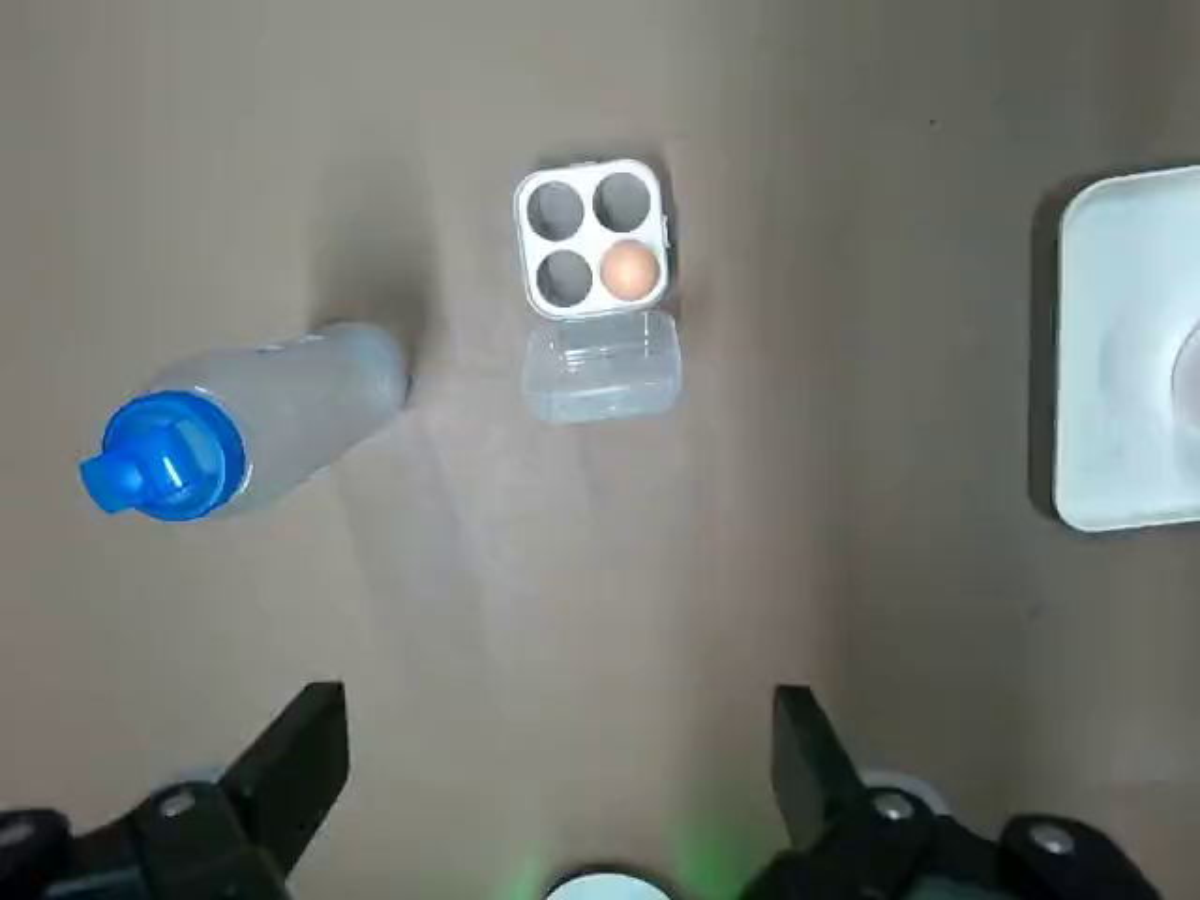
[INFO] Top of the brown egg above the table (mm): 56
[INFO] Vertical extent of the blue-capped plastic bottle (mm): 259
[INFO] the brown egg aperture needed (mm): 39
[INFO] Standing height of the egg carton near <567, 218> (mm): 36
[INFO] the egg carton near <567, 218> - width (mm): 103
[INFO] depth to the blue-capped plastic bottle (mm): 336
